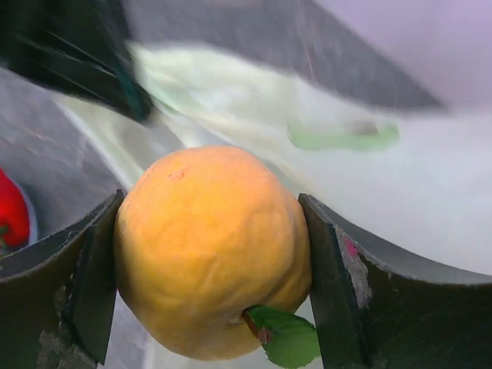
Can you estimate how wide the round yellow-orange fruit at (x=203, y=209) actually is in millimetres?
Answer: 68 millimeters
Work out how far the round yellow-orange fruit at (x=203, y=209) is from the camera's viewpoint. Use millimetres.
Answer: 111 millimeters
